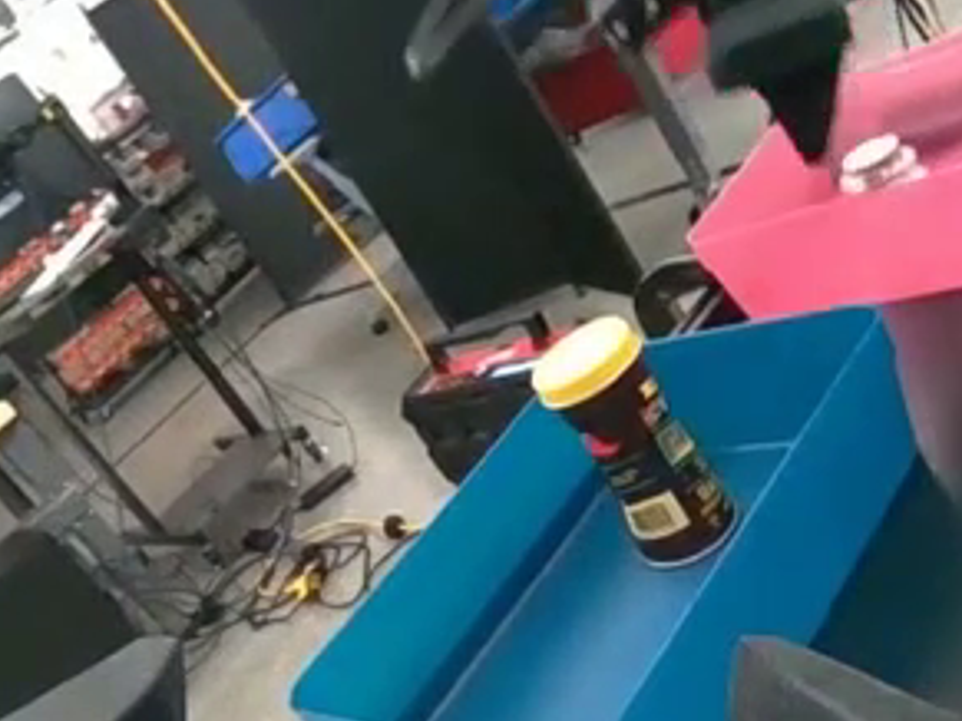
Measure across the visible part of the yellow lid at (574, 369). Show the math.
Real size ≈ 5.0 cm
Opposite edges: (540, 398), (630, 325)
Apparent size = √((630 - 540)² + (398 - 325)²) = 116 px
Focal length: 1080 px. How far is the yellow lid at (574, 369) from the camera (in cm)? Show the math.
Depth = focal length × real size / apparent size = 1080 × 5.0 / 116 = 46.6 cm
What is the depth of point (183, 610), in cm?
322.8
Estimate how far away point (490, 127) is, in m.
2.897
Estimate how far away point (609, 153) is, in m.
3.679
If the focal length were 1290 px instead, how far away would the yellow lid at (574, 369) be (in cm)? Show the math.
Depth = focal length × real size / apparent size = 1290 × 5.0 / 116 = 55.6 cm
